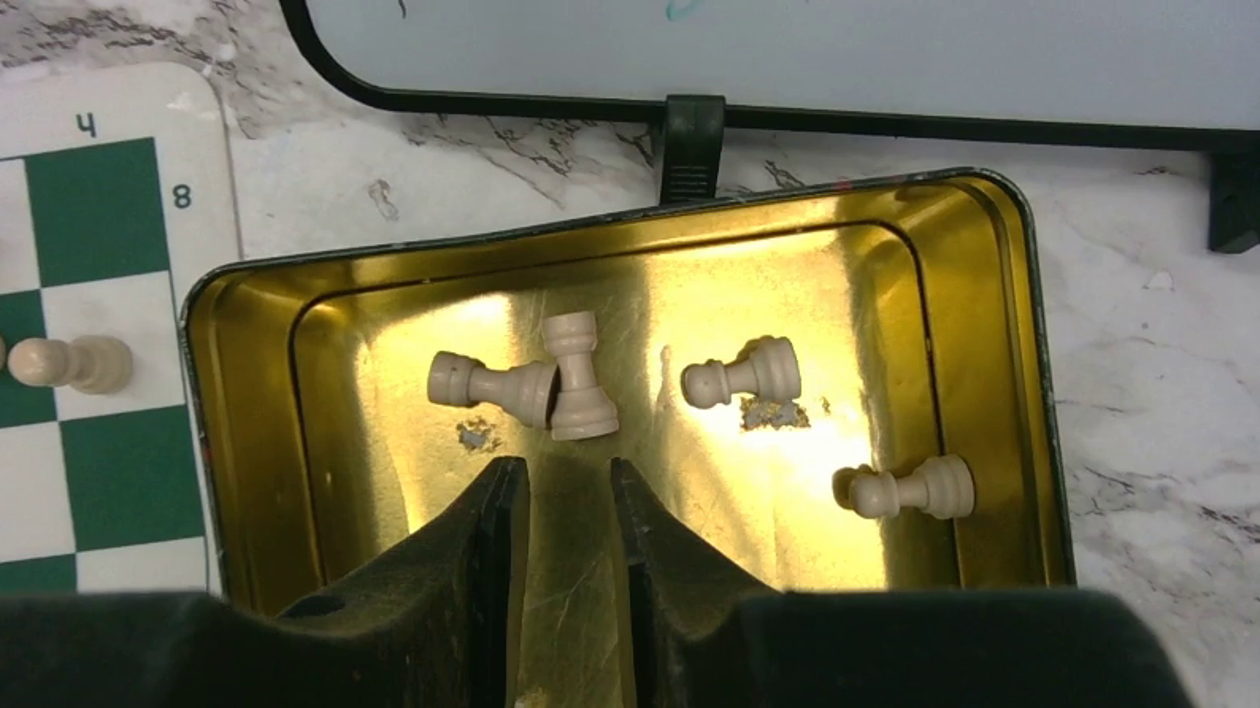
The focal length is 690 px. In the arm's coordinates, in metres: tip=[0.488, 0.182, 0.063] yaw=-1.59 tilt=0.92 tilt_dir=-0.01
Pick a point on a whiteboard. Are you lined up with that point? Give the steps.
Whiteboard: at (1098, 62)
Where the gripper would land if it went straight down: (574, 461)
Error right in the image ~ 0.116 m
Error up in the image ~ 0.088 m
Image right, in the arm's axes = (cos(yaw), sin(yaw)) = (cos(-1.59), sin(-1.59)) = (-0.019, -1.000)
Image up, in the arm's axes = (-sin(yaw), cos(yaw)) = (1.000, -0.019)
Move = error right * image right + error up * image up = 0.116 * (-0.019, -1.000) + 0.088 * (1.000, -0.019) = (0.086, -0.118) m
Goal = tip + move = (0.488, 0.182) + (0.086, -0.118) = (0.574, 0.064) m
Length of the move = sqrt(0.086**2 + (-0.118)**2) = 0.146 m
Lined up (within 0.02 m)? 0.146 >= 0.02, so no
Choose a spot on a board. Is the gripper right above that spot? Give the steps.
Board: at (75, 162)
Where the gripper would land if it went straight down: (574, 461)
Error right in the image ~ -0.138 m
Error up in the image ~ 0.083 m
Image right, in the arm's axes = (cos(yaw), sin(yaw)) = (cos(-1.59), sin(-1.59)) = (-0.019, -1.000)
Image up, in the arm's axes = (-sin(yaw), cos(yaw)) = (1.000, -0.019)
Move = error right * image right + error up * image up = -0.138 * (-0.019, -1.000) + 0.083 * (1.000, -0.019) = (0.086, 0.136) m
Goal = tip + move = (0.488, 0.182) + (0.086, 0.136) = (0.574, 0.318) m
Length of the move = sqrt(0.086**2 + 0.136**2) = 0.161 m
Lined up (within 0.02 m)? 0.161 >= 0.02, so no
